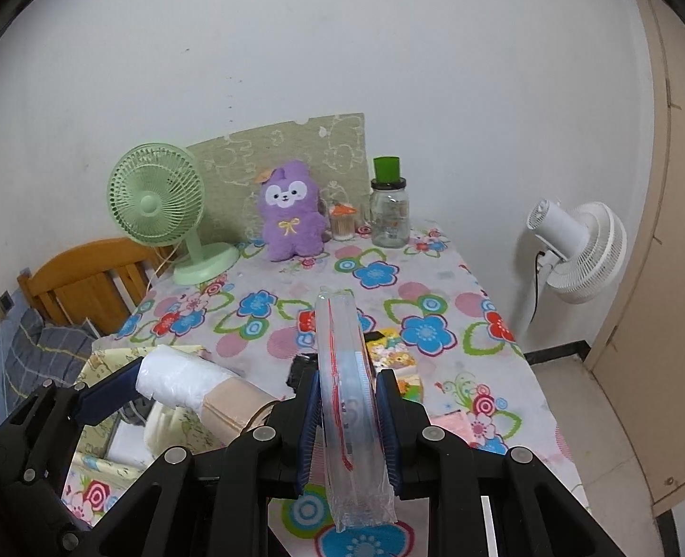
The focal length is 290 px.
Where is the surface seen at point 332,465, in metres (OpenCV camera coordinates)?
(-0.004, 0.067, 0.089)

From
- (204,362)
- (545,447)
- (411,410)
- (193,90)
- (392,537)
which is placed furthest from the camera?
(193,90)

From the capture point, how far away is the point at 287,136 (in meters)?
0.612

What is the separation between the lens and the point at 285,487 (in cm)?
6.1

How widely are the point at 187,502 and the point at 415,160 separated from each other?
721 millimetres

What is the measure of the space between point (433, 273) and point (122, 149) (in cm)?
83.6

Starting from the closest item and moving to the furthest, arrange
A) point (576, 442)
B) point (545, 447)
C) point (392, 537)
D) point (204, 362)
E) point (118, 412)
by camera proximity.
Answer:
point (204, 362) → point (392, 537) → point (545, 447) → point (118, 412) → point (576, 442)

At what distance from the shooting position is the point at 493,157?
633 millimetres

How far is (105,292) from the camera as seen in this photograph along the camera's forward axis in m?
0.757

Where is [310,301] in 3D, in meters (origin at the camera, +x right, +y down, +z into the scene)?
(-0.054, 0.037, 0.482)

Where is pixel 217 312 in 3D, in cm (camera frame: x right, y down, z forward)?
(-22.3, 5.8, 48.6)

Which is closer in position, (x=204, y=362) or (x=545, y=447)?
(x=204, y=362)

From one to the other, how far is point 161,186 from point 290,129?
314 mm

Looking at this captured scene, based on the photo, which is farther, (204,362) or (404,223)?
(404,223)

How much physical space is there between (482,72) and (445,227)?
0.435 meters

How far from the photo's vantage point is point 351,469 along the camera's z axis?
3.42 inches

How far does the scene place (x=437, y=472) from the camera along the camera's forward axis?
0.202 feet

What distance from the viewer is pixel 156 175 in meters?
0.423

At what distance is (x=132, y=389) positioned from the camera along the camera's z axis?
11.9cm

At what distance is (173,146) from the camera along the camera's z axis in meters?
0.418

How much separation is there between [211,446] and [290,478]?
234 mm

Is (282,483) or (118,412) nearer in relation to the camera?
(282,483)

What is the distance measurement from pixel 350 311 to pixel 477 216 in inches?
28.14
